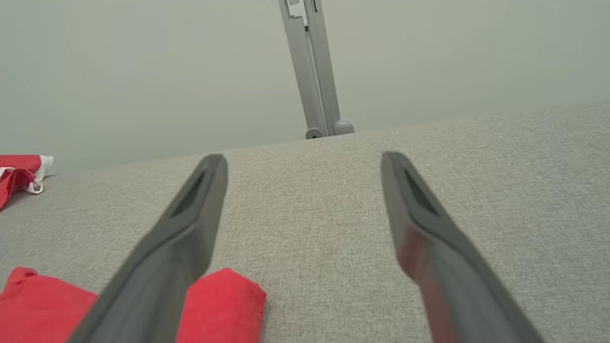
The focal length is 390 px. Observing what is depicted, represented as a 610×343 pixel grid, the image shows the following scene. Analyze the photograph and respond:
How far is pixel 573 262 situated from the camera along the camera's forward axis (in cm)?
24.6

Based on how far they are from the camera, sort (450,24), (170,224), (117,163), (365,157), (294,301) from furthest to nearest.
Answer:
(117,163) → (450,24) → (365,157) → (294,301) → (170,224)

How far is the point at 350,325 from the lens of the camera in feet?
0.787

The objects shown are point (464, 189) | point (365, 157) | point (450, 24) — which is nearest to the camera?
point (464, 189)

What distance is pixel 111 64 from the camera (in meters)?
0.738

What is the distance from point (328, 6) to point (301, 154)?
1.172ft

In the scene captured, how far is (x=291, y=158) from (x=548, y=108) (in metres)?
0.279

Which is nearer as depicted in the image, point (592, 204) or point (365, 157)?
point (592, 204)

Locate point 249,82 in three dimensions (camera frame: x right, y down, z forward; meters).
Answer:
(-0.108, -0.172, 0.739)

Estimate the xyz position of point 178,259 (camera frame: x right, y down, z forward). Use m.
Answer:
(-0.026, 0.018, 0.080)

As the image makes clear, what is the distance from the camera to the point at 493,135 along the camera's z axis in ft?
1.249

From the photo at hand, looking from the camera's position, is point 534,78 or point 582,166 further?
point 534,78

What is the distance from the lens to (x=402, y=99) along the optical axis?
2.409 feet

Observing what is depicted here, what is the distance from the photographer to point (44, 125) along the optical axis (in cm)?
81.8

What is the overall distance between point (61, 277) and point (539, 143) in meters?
0.437

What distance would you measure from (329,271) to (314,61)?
51.9cm

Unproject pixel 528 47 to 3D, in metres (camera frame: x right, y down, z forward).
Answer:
(0.385, -0.213, 0.661)

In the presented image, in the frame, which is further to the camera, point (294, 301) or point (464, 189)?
point (464, 189)

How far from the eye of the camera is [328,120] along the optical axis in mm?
771

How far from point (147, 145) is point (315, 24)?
442mm

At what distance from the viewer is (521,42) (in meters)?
0.658

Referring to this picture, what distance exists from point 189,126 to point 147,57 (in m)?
0.160

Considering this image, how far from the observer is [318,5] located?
66.3 centimetres
